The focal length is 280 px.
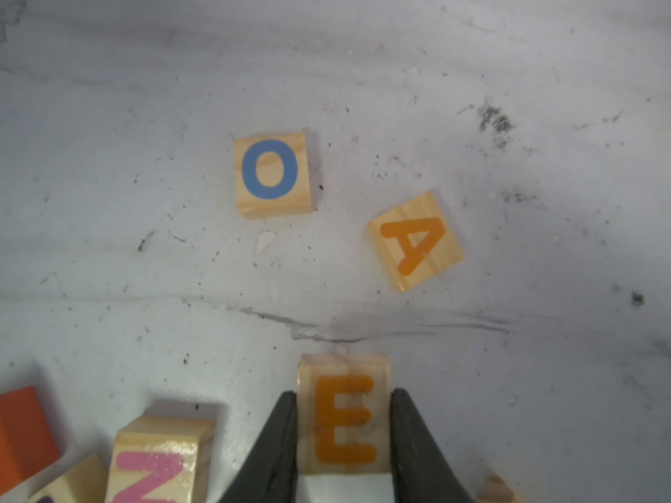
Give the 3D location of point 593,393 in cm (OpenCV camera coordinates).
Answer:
(11.1, 5.7, 12.0)

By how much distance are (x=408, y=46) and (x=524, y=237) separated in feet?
0.342

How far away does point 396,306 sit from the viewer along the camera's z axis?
124 mm

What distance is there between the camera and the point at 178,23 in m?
0.141

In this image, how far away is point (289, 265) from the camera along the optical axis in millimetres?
125

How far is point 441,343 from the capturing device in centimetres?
12.2

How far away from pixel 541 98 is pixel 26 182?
24.6cm

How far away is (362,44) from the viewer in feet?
0.460

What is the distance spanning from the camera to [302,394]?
8.6cm

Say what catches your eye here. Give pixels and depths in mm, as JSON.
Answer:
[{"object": "block", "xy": [417, 241], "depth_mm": 113}]

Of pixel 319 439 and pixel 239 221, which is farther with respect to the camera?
pixel 239 221

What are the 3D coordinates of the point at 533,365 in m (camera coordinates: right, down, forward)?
(0.086, 0.046, 0.121)

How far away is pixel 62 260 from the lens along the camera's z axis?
4.91 inches

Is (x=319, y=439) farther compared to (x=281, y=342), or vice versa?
(x=281, y=342)

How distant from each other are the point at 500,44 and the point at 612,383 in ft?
0.519

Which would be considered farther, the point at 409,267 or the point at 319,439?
the point at 409,267

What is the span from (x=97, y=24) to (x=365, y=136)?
14.3cm

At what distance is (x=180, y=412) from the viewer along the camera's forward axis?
0.384 ft
